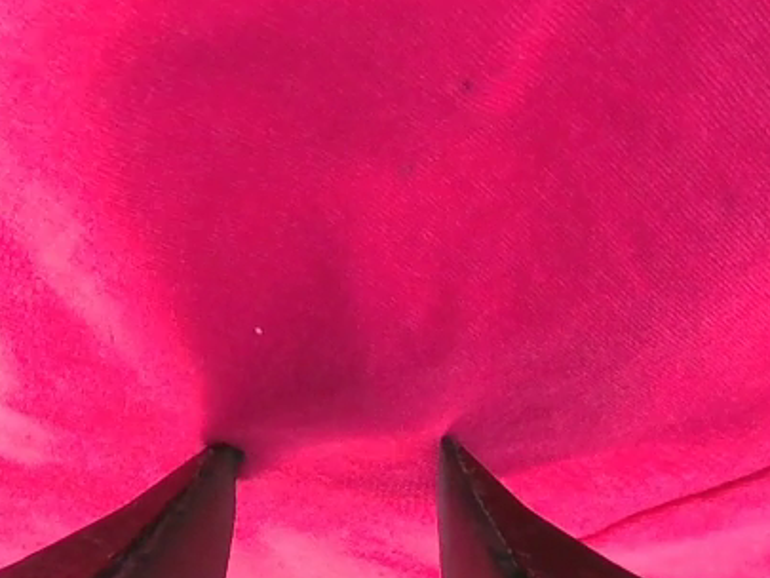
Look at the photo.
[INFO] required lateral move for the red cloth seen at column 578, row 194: Right.
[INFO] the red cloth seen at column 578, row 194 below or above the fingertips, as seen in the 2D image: Above.
